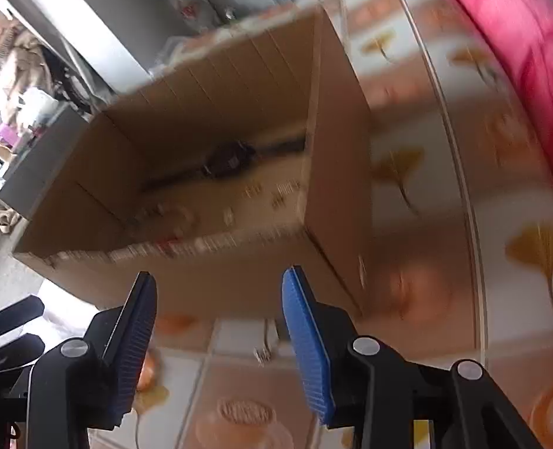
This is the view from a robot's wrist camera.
Prompt: does the camera sit more than 20cm from the surface at (277, 137)
(Y/N)
Response: Y

Prompt: does the camera sit more than 20cm from the surface at (286, 164)
(Y/N)
Response: Y

Prompt: does the camera sit more than 100cm from the surface at (33, 32)
(Y/N)
Response: Y

Prompt: does the camera sit more than 300cm from the surface at (83, 67)
(Y/N)
Response: N

Prompt: does the camera sit more than 11cm from the surface at (355, 227)
(Y/N)
Response: Y

Prompt: does the camera sit more than 16cm from the surface at (324, 362)
(Y/N)
Response: N

Prompt: Any idea how far the surface at (160, 177) is from the surface at (286, 164)?
Response: roughly 17.9cm

Prompt: What distance is the surface at (160, 177) from the camera at?
Response: roughly 43.2cm

